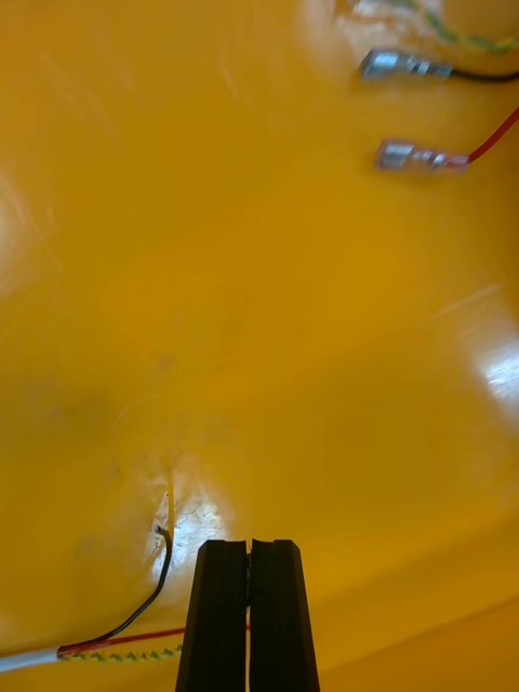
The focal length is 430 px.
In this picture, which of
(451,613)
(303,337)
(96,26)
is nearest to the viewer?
(96,26)

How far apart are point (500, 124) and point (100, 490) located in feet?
0.53

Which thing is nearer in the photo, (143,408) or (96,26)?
(96,26)

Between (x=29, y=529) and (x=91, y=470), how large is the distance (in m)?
0.03

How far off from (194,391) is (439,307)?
0.08m

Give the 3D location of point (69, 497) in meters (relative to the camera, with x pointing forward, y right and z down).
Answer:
(0.141, -0.060, 0.051)

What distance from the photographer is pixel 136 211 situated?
0.11 m

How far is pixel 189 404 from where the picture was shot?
13.4 centimetres

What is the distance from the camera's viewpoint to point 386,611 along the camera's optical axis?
171mm

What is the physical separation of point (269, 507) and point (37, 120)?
135mm

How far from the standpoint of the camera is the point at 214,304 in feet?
0.41

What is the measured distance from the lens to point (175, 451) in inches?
5.46

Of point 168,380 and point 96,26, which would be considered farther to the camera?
point 168,380

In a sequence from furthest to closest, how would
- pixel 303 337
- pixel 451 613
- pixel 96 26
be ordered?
pixel 451 613
pixel 303 337
pixel 96 26

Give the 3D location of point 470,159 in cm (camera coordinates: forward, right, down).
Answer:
(11.1, 5.8, -4.9)

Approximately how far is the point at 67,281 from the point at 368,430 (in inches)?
4.09

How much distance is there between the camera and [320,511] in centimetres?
15.2

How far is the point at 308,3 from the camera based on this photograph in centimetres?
10.1

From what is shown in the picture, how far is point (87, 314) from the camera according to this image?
122 mm

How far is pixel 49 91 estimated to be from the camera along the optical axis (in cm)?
10.3

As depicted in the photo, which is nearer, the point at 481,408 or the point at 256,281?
the point at 256,281

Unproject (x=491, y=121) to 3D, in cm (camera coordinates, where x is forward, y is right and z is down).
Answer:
(11.2, 6.4, -5.9)

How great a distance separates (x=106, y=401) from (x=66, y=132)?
0.246 feet
